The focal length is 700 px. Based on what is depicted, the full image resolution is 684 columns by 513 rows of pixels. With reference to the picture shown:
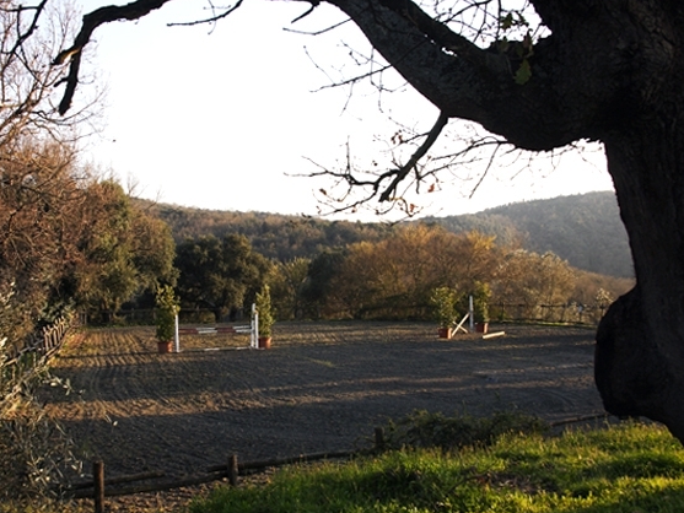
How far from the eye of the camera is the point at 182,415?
1081 cm

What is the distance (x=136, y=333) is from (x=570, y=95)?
25806 millimetres

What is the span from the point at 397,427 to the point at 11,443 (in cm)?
429

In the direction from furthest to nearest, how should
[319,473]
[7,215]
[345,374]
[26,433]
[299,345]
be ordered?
[299,345] → [345,374] → [7,215] → [319,473] → [26,433]

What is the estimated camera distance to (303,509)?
440 centimetres

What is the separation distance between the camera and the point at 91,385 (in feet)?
45.0

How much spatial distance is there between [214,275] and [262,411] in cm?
2298

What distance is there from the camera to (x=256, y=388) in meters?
13.3

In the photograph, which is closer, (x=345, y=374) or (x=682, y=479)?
(x=682, y=479)

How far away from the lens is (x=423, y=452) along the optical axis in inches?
252

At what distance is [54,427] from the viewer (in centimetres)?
491

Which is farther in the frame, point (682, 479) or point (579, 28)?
point (682, 479)

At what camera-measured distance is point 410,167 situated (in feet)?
8.65

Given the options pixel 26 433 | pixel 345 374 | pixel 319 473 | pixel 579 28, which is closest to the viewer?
pixel 579 28

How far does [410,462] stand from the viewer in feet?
16.3

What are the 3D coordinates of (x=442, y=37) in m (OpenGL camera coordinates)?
(0.32, 0.70, -2.24)

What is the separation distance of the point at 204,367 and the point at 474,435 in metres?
10.3

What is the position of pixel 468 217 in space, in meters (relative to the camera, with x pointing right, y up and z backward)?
(13.94, 4.26, -77.99)

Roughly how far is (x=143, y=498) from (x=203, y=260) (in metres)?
27.5

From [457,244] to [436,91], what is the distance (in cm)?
2888

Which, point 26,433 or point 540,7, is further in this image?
point 26,433

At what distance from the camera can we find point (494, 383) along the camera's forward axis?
13393 mm

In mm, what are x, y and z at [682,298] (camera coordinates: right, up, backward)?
(985, -123, -2064)
